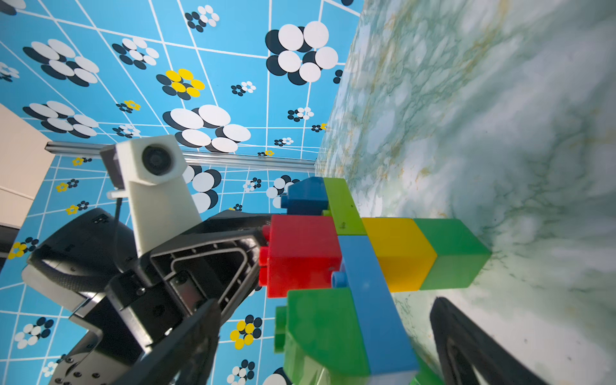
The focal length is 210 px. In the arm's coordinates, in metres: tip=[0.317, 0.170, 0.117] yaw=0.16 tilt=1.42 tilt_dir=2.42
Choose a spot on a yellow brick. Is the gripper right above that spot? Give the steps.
Yellow brick: pixel (396, 253)
Spot straight below the gripper: (321, 311)
Error right in the picture ≈ -0.007 m (measured parallel to the ground, though from here the point appears right of the landing spot)
Error up in the picture ≈ 0.025 m
Picture right, in the arm's axes = (cos(yaw), sin(yaw)) = (cos(0.16), sin(0.16)) = (0.987, 0.159)
Picture up, in the arm's axes = (-sin(yaw), cos(yaw)) = (-0.159, 0.987)
Move = error right × picture right + error up × picture up = -0.007 × (0.987, 0.159) + 0.025 × (-0.159, 0.987) = (-0.011, 0.024) m
Goal = tip + move = (0.317, 0.170) + (-0.011, 0.024) = (0.306, 0.194) m
Distance to move = √((-0.011)² + 0.024²) = 0.026 m
Lined up (within 0.02 m)? 0.026 ≥ 0.02, so no
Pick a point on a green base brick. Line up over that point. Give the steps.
Green base brick: pixel (453, 253)
Spot straight below the gripper: (321, 311)
Error right in the picture ≈ -0.004 m
Error up in the picture ≈ 0.027 m
Picture right, in the arm's axes = (cos(yaw), sin(yaw)) = (cos(0.16), sin(0.16)) = (0.987, 0.159)
Picture up, in the arm's axes = (-sin(yaw), cos(yaw)) = (-0.159, 0.987)
Move = error right × picture right + error up × picture up = -0.004 × (0.987, 0.159) + 0.027 × (-0.159, 0.987) = (-0.008, 0.026) m
Goal = tip + move = (0.317, 0.170) + (-0.008, 0.026) = (0.309, 0.196) m
Distance to move = √((-0.008)² + 0.026²) = 0.027 m
Lined up to begin with (within 0.02 m)? 0.027 ≥ 0.02, so no
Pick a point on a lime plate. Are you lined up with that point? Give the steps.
Lime plate: pixel (339, 203)
Spot straight below the gripper: (321, 311)
Error right in the picture ≈ -0.029 m (measured parallel to the ground, though from here the point appears right of the landing spot)
Error up in the picture ≈ 0.059 m
Picture right, in the arm's axes = (cos(yaw), sin(yaw)) = (cos(0.16), sin(0.16)) = (0.987, 0.159)
Picture up, in the arm's axes = (-sin(yaw), cos(yaw)) = (-0.159, 0.987)
Move = error right × picture right + error up × picture up = -0.029 × (0.987, 0.159) + 0.059 × (-0.159, 0.987) = (-0.038, 0.054) m
Goal = tip + move = (0.317, 0.170) + (-0.038, 0.054) = (0.279, 0.224) m
Distance to move = √((-0.038)² + 0.054²) = 0.066 m
Lined up (within 0.02 m)? 0.066 ≥ 0.02, so no
